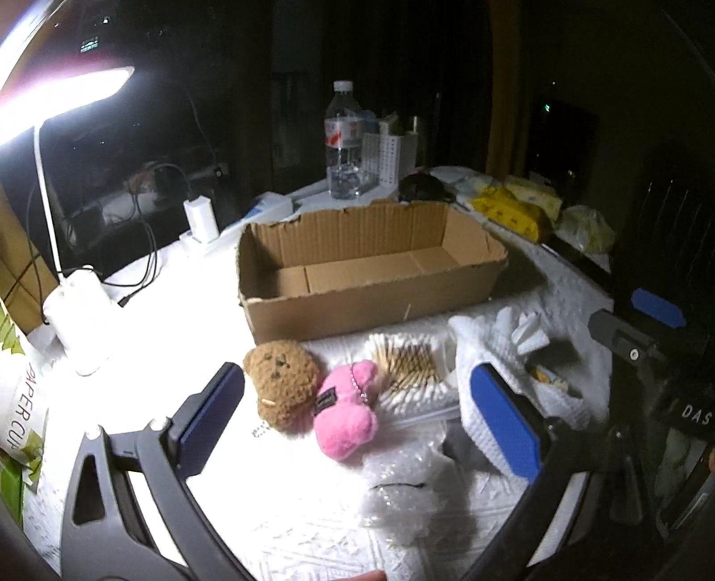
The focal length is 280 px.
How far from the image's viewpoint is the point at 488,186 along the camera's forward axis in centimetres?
44.2

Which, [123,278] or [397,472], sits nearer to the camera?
[397,472]

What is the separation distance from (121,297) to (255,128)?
0.37 m

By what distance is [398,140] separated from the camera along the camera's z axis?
47.2 cm

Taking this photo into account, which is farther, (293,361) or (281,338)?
(281,338)

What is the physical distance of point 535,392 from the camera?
6.24 inches

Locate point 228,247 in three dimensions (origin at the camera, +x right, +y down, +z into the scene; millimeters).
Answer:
(-182, -58, 361)

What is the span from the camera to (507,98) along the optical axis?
0.61 m

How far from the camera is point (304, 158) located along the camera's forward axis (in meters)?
0.54

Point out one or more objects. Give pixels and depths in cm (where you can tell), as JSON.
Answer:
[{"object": "pink plush toy", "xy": [346, 408], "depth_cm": 15.9}, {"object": "lit desk lamp", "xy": [76, 313]}, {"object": "brown plush bear", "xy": [283, 383], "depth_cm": 18.1}, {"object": "white waffle towel", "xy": [504, 357], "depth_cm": 17.5}, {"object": "open cardboard box", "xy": [371, 276]}]

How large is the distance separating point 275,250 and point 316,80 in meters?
0.41

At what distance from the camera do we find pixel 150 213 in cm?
32.2

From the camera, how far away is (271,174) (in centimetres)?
50.4

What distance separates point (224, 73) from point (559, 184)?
1309 mm

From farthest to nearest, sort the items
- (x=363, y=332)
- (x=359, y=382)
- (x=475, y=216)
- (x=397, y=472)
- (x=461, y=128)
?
(x=461, y=128)
(x=475, y=216)
(x=363, y=332)
(x=359, y=382)
(x=397, y=472)

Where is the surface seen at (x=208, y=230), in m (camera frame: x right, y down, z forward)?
(-0.198, -0.077, 0.326)

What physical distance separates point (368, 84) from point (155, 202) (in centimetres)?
53.8

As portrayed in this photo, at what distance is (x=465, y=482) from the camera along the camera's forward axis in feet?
0.48
